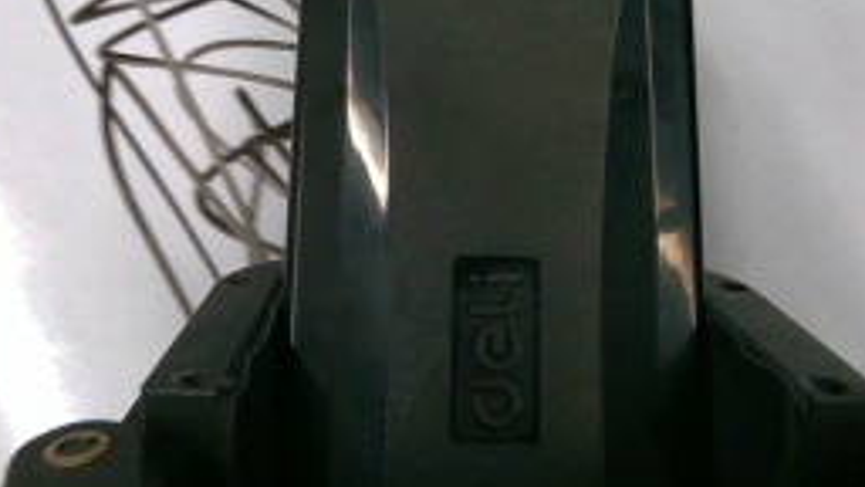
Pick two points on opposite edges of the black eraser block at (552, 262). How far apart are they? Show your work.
Real size ≈ 4.3 cm
Endpoints: (288, 262), (697, 262)
Size in pixels = 697 − 288 = 409 px
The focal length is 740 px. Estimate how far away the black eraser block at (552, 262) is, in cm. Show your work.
Depth = focal length × real size ÷ size in pixels = 740 × 4.3 ÷ 409 = 7.8 cm
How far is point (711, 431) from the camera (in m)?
0.07
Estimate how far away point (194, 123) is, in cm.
11.4
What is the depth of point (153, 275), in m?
0.11
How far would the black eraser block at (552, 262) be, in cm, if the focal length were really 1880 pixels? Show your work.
Depth = focal length × real size ÷ size in pixels = 1880 × 4.3 ÷ 409 = 19.8 cm
